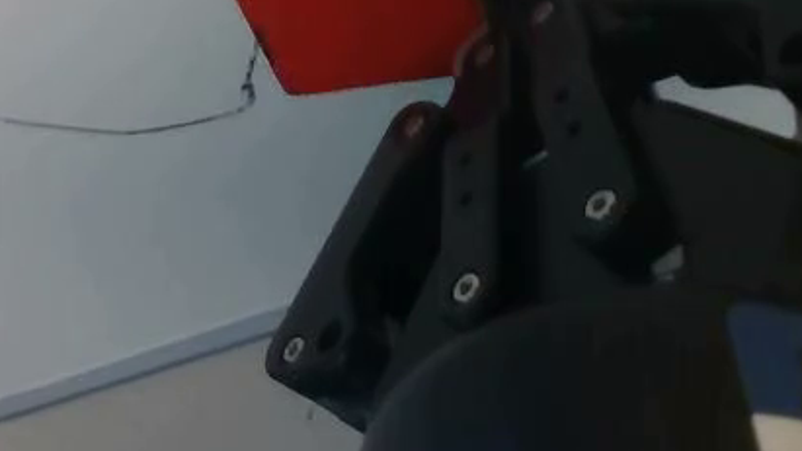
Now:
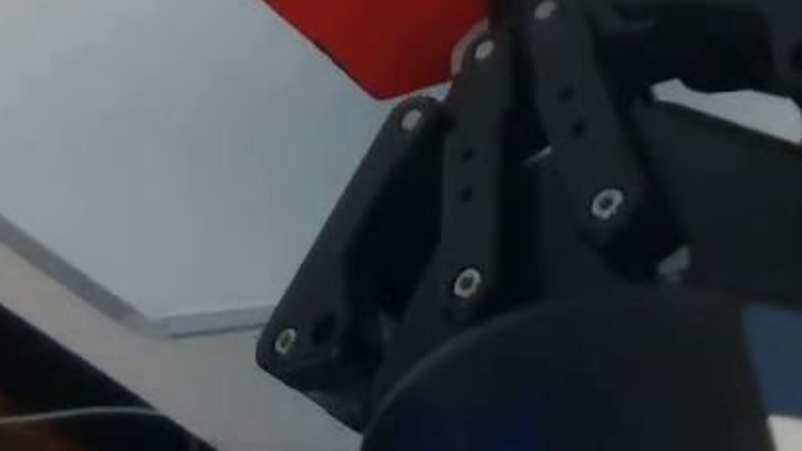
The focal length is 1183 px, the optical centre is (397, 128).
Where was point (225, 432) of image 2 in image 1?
out of view
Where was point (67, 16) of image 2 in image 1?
out of view
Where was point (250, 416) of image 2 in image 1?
out of view
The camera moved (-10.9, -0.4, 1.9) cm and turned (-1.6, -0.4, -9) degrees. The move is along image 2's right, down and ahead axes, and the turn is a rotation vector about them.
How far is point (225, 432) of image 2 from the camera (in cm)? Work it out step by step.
Same point in image 1: out of view, so can't triangulate
Depth ≈ 67.4 cm
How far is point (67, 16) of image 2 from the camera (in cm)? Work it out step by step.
Same point in image 1: out of view, so can't triangulate
Depth ≈ 37.0 cm
